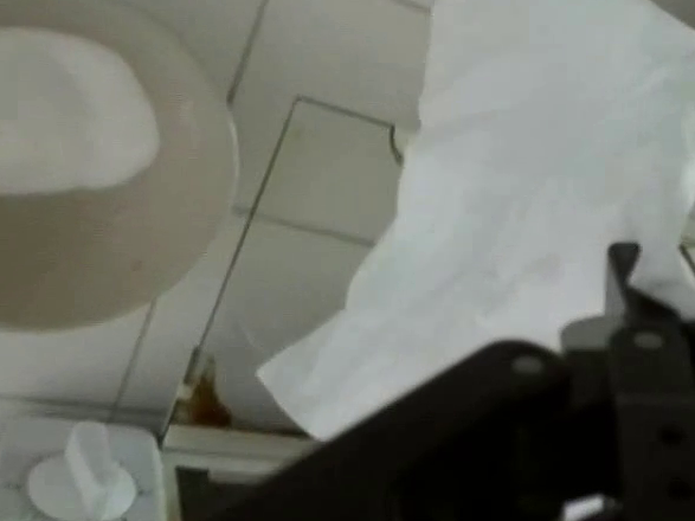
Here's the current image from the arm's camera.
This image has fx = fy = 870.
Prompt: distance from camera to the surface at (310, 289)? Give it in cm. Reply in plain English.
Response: The surface at (310, 289) has a depth from the camera of 42.7 cm.

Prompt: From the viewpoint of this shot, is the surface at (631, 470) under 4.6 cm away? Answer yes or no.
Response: No.

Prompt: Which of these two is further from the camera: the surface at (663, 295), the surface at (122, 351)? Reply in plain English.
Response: In this photo, of the surface at (663, 295) and the surface at (122, 351), the more distant one is the surface at (122, 351).

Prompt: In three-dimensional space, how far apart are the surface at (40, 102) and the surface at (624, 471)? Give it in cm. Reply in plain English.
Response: The straight-line distance between the surface at (40, 102) and the surface at (624, 471) is 29.6 cm.

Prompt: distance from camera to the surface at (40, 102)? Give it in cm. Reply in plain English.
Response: Seen from the camera, the surface at (40, 102) lies at a depth of 33.8 cm.

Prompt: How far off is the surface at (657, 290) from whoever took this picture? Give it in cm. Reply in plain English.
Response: Looking through the camera, the surface at (657, 290) is about 14.0 cm away.

